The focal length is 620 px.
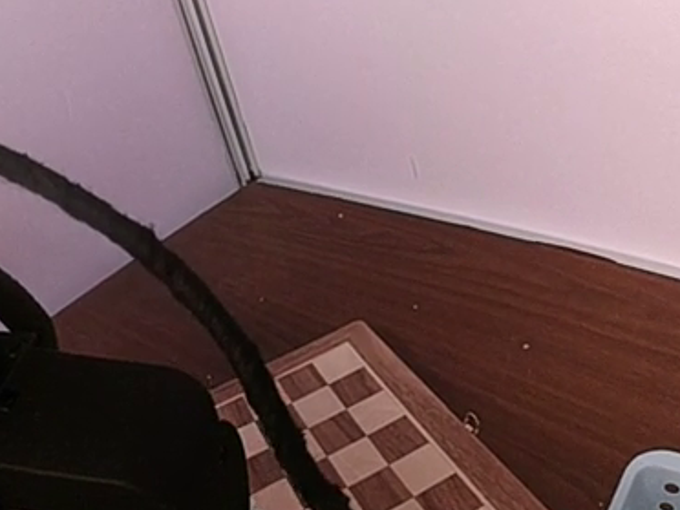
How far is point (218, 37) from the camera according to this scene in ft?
2.630

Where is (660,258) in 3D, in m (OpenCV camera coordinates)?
(0.292, 0.001, 0.514)

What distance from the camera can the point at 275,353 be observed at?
20.86 inches

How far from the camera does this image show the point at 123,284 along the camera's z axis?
70.2 cm

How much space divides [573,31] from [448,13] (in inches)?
4.88

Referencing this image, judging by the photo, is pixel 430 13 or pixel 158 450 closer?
pixel 158 450

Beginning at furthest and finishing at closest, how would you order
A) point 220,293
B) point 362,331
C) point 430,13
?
point 220,293 → point 430,13 → point 362,331

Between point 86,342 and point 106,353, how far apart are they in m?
0.042

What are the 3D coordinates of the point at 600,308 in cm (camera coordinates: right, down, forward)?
(21.4, 4.2, 47.9)

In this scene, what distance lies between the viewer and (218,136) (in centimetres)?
88.4

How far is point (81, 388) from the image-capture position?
13.5cm

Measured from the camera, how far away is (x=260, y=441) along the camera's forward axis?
0.409 meters

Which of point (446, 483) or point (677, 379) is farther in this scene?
point (677, 379)

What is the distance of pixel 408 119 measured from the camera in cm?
65.2

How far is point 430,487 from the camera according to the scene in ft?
1.139

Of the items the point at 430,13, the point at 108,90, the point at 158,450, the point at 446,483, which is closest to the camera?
the point at 158,450

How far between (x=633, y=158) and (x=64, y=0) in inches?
25.64

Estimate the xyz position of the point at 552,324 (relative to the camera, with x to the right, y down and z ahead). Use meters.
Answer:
(0.172, 0.055, 0.478)

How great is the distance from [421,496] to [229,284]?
1.182 feet

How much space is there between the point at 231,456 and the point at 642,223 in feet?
1.562

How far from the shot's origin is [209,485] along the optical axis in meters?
0.134

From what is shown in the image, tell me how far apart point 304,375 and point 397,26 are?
0.356 m

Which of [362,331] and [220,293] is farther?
[220,293]
